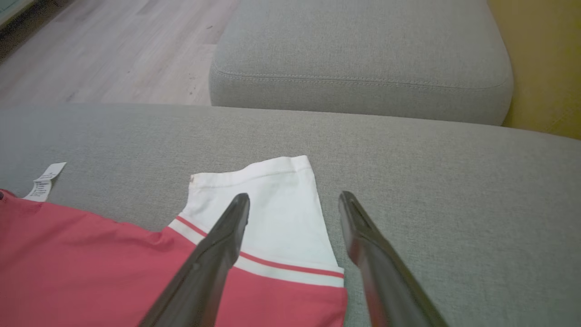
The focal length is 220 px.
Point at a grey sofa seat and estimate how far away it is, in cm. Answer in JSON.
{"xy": [402, 58], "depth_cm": 35.5}
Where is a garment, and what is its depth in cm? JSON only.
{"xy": [89, 267], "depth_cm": 20.8}
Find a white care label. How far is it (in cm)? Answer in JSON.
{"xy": [43, 185], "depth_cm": 26.8}
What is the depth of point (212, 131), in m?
0.29
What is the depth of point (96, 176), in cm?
26.4
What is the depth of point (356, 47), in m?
0.37
